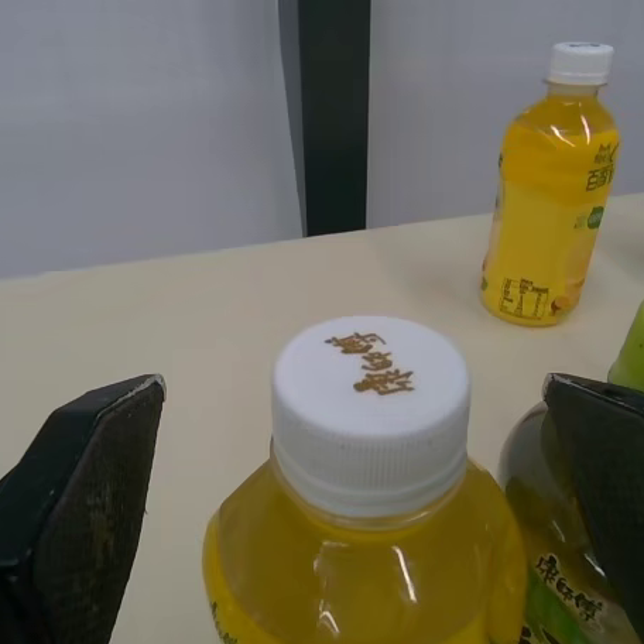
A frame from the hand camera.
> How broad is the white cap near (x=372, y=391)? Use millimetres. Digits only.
27
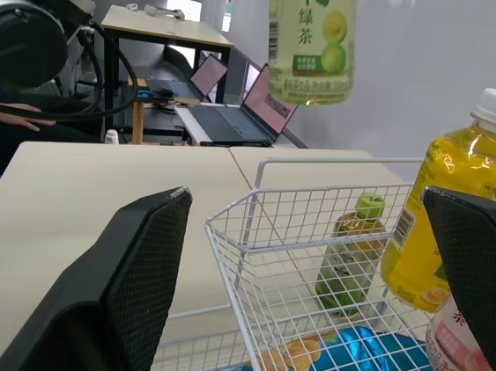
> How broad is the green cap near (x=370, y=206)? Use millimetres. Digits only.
28
